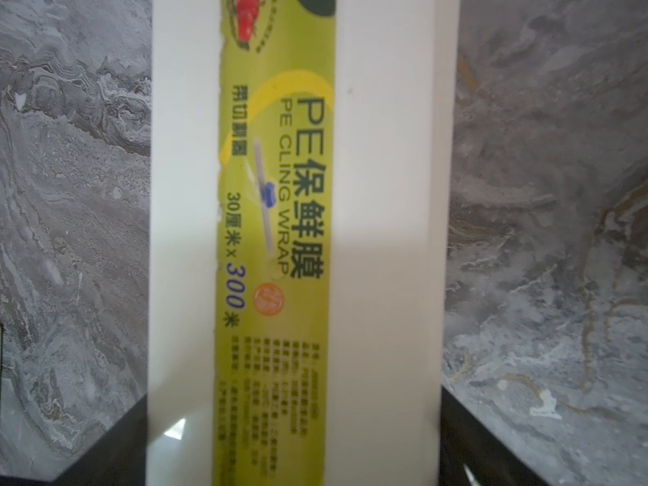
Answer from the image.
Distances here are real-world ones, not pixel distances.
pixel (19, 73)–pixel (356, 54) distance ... 40.6 cm
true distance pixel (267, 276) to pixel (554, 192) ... 15.2 cm
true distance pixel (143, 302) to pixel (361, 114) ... 23.2 cm
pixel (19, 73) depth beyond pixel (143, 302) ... 4.3 cm
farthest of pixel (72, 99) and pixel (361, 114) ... pixel (72, 99)
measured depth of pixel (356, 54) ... 6.1 cm
